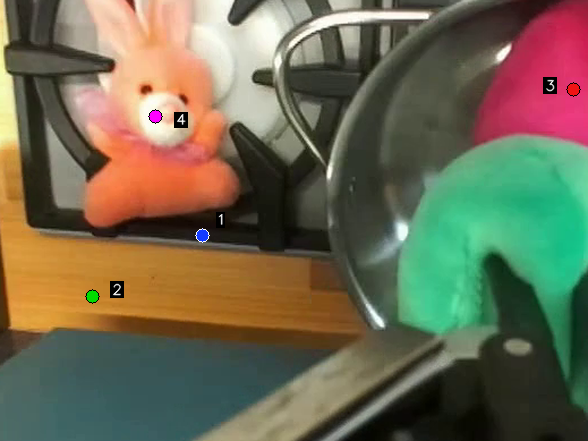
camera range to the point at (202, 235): 34.0 centimeters.
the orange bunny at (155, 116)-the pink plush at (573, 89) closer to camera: The pink plush.
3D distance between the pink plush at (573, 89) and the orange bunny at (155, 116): 14.1 centimeters.
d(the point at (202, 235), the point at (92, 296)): 7.8 centimeters.
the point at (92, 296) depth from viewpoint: 38.9 centimeters.
